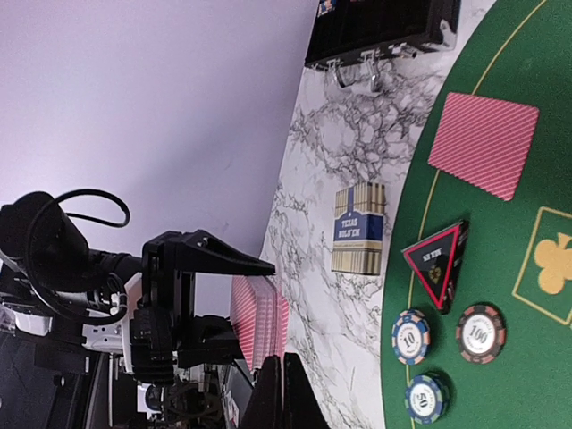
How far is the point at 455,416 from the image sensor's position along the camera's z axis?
6.25 inches

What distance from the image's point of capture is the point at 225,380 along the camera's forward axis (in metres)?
0.879

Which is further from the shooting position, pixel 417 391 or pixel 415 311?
pixel 415 311

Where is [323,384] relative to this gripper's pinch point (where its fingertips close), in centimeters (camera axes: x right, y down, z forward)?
(5.5, 16.4, 24.8)

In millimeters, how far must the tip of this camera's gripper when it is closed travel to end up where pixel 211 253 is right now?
140

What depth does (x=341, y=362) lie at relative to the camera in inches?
12.37

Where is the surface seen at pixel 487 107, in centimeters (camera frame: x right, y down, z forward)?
(14.8, -7.4, 17.6)

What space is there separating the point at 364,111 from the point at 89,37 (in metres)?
0.545

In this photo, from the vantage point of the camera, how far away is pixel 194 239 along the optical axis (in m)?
0.236

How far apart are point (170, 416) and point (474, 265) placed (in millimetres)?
3182

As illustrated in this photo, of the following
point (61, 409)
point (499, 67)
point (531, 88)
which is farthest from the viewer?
point (61, 409)

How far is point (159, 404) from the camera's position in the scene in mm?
2365

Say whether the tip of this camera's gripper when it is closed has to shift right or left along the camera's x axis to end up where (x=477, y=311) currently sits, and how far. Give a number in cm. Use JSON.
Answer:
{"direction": "right", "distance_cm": 12.8}

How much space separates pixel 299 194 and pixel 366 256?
24.3 cm

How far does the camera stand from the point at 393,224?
27.4 cm

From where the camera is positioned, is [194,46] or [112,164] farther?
[112,164]

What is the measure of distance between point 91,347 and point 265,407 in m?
0.513

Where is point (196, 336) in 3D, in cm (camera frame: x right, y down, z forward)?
(-7.2, 10.9, 24.9)

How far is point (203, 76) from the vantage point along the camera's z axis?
1.843ft

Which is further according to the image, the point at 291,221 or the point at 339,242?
the point at 291,221

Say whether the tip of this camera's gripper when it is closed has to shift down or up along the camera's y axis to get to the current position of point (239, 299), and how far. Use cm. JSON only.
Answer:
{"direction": "down", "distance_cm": 2.1}

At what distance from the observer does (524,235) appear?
0.144 meters

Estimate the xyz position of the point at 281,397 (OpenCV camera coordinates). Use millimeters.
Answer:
(1, 49, 72)

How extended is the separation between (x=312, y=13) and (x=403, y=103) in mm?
429

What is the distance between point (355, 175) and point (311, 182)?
123 millimetres

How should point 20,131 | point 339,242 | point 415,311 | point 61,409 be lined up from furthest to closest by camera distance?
point 61,409
point 20,131
point 339,242
point 415,311

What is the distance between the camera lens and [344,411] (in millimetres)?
288
